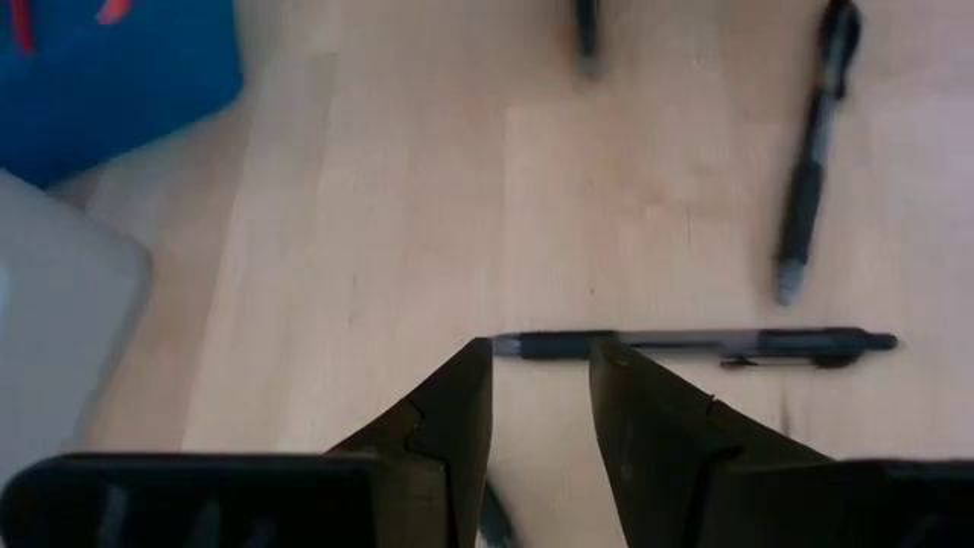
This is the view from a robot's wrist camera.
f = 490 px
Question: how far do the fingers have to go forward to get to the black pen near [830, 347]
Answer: About 5.0 cm

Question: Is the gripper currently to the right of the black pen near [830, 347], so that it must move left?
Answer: No

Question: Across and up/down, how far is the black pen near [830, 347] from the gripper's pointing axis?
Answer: 10.3 cm to the right / 2.2 cm down

